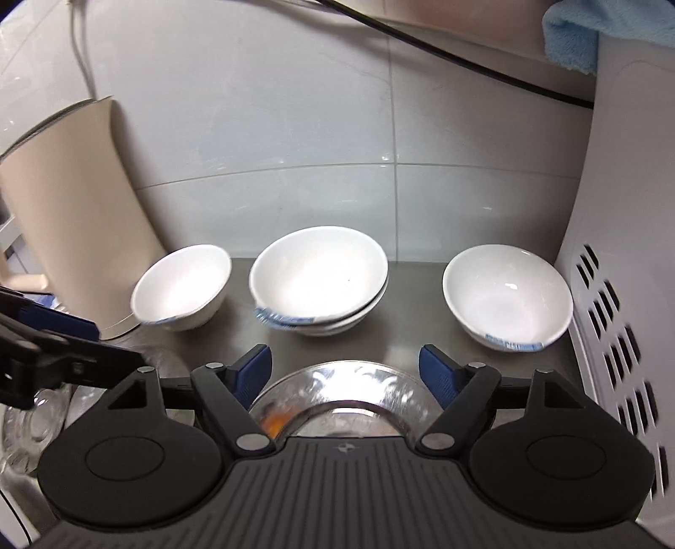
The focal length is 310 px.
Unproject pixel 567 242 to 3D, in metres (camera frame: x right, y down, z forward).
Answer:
(0.192, -0.037, 0.220)

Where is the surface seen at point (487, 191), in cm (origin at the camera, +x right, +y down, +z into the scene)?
(11.0, -7.3, 21.7)

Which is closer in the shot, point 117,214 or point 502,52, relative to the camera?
point 502,52

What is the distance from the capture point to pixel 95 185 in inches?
7.58

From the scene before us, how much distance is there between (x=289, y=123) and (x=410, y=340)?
0.603 feet

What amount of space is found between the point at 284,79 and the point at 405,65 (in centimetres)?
8.2

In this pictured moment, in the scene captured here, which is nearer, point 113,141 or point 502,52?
point 502,52

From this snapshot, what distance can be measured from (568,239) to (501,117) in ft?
0.397

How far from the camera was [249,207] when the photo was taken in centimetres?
26.3

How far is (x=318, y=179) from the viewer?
23.4 cm

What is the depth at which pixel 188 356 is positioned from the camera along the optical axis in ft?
0.761

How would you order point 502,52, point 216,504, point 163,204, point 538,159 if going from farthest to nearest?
point 163,204, point 538,159, point 502,52, point 216,504

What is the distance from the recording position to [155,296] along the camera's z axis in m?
0.252

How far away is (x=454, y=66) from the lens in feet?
0.519

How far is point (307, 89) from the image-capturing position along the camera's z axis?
0.182m

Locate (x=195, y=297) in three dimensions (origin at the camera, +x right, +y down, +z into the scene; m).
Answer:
(-0.140, 0.011, 0.268)

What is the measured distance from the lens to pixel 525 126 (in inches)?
6.91

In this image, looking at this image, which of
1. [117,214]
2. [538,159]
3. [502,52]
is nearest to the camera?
[502,52]

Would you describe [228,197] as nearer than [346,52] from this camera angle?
No

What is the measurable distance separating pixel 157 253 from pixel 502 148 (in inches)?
13.22

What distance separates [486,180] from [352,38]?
0.462 feet

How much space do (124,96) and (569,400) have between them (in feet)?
1.133

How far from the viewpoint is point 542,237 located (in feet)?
0.774
